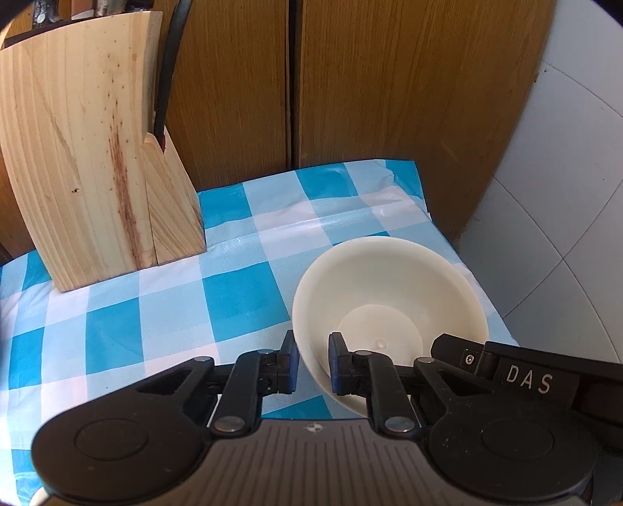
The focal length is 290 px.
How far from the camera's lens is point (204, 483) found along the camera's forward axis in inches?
1.57

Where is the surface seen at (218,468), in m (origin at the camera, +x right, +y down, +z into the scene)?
(-0.019, 0.039, 0.044)

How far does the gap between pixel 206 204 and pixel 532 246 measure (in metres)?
0.50

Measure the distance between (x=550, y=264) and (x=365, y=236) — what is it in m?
0.36

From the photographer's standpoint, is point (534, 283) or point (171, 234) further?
point (534, 283)

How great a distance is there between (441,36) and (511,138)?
10.17 inches

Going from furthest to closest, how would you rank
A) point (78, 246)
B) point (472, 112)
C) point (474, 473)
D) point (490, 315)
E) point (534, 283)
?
point (534, 283) → point (472, 112) → point (490, 315) → point (78, 246) → point (474, 473)

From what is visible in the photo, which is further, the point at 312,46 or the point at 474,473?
the point at 312,46

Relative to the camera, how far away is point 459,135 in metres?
0.33

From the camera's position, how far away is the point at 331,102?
24.2 centimetres

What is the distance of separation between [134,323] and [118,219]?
7.8cm

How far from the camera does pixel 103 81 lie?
0.10m

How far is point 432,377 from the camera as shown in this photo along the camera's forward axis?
83mm

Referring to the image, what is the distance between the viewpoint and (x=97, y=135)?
4.81 inches

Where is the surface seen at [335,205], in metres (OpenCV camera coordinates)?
(0.020, -0.062, 0.273)

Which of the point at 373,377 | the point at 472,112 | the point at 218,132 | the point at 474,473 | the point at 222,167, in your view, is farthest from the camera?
the point at 472,112

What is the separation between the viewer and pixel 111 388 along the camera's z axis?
0.15 m

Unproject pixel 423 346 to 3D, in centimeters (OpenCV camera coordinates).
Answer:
(7.2, 5.0, 17.6)

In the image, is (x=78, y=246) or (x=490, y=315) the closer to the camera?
(x=78, y=246)

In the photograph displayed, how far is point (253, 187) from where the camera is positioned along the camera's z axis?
278 millimetres

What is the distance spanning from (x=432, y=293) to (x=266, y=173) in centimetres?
20.5

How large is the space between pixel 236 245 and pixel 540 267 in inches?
18.68

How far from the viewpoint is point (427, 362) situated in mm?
95
